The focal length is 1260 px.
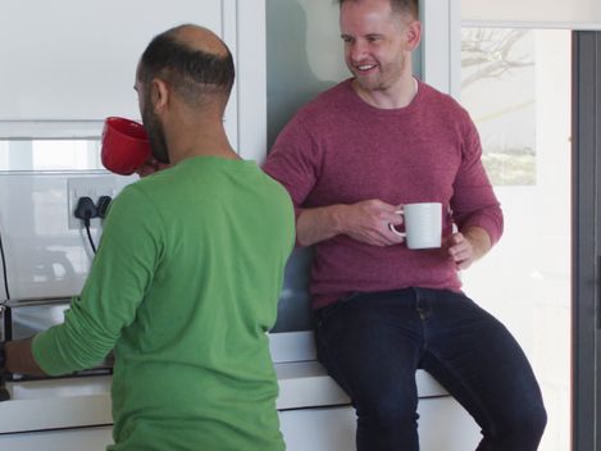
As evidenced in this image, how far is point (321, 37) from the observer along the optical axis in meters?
2.95

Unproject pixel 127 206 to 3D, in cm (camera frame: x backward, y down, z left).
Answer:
(-173, -3, 24)

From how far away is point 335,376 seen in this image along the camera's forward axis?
259cm

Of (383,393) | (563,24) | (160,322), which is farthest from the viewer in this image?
(563,24)

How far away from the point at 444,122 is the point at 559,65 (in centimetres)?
115

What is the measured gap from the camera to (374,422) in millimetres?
2473

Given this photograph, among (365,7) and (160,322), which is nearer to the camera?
(160,322)

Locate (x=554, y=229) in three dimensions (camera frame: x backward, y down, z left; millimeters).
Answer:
(-3837, 14, -758)

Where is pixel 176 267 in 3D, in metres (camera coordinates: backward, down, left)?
(-1.75, 0.06, 0.17)

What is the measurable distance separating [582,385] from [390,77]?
5.13ft

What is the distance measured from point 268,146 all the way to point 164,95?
1.05 m

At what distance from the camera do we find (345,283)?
2711mm

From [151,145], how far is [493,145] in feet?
6.68

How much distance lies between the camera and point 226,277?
178 cm

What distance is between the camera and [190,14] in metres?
2.77

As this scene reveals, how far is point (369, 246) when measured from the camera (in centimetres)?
268

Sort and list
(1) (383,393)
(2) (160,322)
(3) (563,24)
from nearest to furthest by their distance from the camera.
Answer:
(2) (160,322) < (1) (383,393) < (3) (563,24)

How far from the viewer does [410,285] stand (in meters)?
2.68

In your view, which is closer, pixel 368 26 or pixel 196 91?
pixel 196 91

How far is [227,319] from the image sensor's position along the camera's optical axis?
180cm

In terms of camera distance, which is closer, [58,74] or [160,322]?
[160,322]

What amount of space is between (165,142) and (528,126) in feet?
6.95

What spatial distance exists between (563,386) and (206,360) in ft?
7.54
